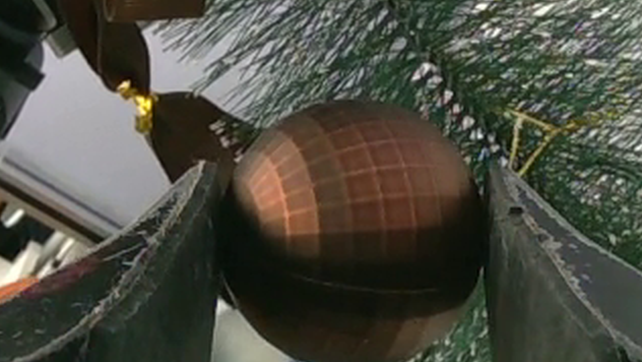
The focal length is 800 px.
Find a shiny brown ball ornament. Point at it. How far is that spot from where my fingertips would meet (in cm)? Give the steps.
Where the fingertips would meet: pixel (359, 186), depth ≈ 14.9 cm
Shiny brown ball ornament: pixel (354, 222), depth ≈ 12.1 cm
Ahead = object depth - fingertip depth = 12.1 - 14.9 = -2.8 cm
Right of the fingertips ≈ 0.0 cm
Down from the fingertips ≈ 0.2 cm
Straight-line distance = √(ahead² + right² + down²) = √((-2.8)² + 0.0² + 0.2²) = 2.8 cm
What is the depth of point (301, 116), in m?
0.138
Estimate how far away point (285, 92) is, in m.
0.218
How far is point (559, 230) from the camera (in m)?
0.111
